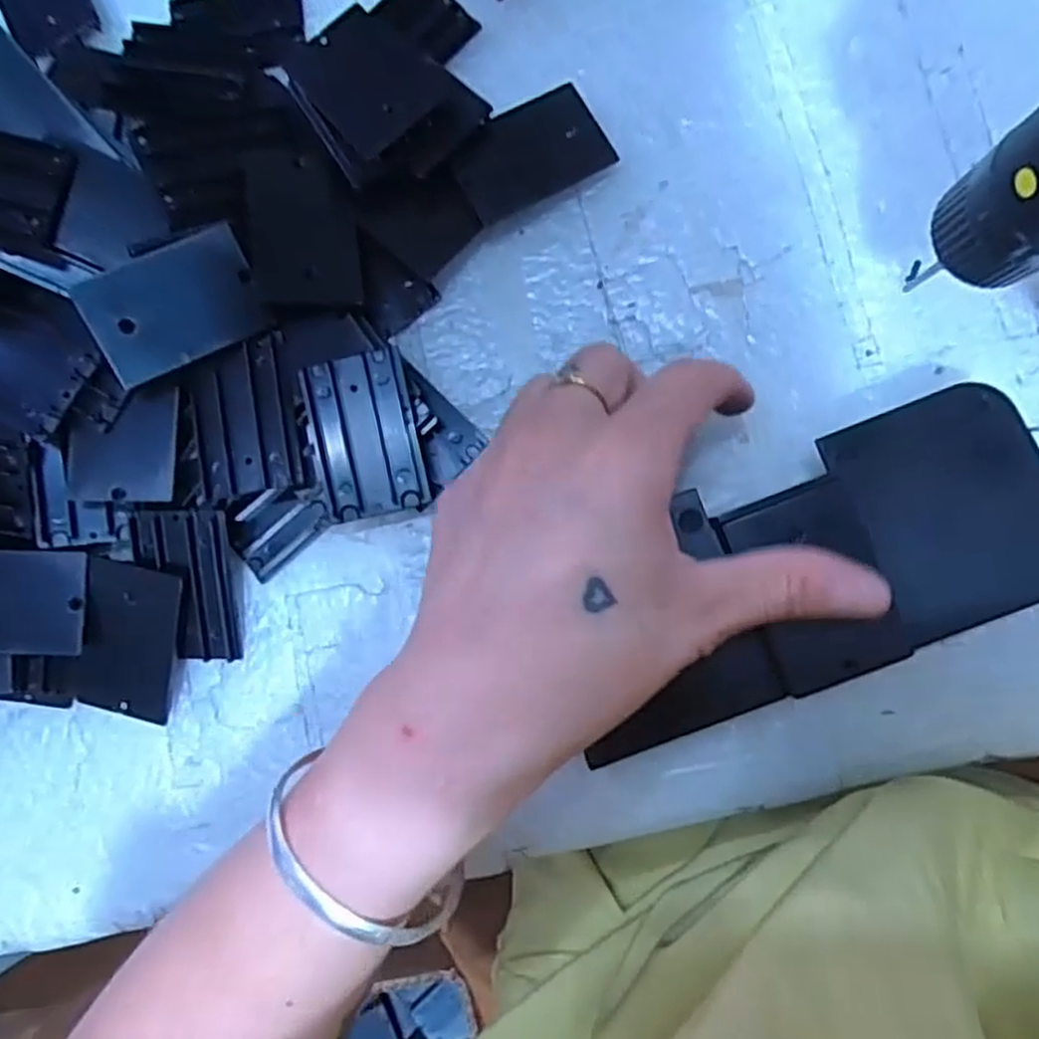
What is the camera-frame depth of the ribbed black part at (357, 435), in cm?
26.5
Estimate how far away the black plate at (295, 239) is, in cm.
26.4
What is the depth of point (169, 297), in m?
0.256
